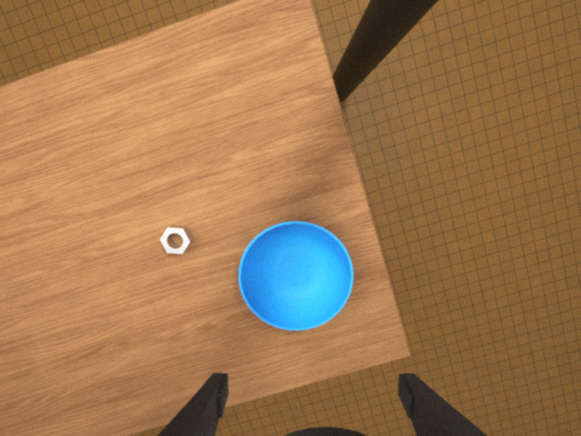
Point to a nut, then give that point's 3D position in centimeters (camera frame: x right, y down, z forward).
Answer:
(171, 244), at (-18.0, 4.0, 49.6)

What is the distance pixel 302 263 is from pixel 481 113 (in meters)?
1.18

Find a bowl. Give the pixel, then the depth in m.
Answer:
[295,275], 0.513 m

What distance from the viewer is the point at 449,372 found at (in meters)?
1.51

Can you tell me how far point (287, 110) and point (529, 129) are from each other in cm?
128.8

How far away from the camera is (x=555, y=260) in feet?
4.63

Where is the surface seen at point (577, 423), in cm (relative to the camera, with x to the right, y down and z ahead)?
(135.6, 97.0, 155.7)

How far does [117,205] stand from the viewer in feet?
1.64

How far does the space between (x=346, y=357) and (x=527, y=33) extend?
4.649ft

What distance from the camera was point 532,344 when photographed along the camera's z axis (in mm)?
1483

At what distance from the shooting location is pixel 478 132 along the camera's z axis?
1315 millimetres

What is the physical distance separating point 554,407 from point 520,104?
1393mm

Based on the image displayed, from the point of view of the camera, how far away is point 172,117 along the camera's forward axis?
0.47 m

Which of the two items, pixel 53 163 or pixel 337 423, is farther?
pixel 337 423

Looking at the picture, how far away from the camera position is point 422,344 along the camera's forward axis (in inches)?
58.50

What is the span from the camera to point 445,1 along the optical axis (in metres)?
1.23

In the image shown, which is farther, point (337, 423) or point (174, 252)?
point (337, 423)

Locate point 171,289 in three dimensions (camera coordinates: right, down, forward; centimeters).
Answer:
(-18.9, 11.3, 52.3)

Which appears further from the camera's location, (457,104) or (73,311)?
(457,104)
